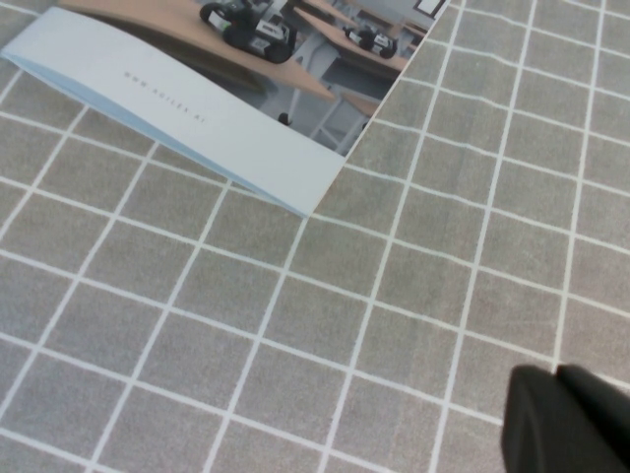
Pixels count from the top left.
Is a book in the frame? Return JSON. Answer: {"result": true}
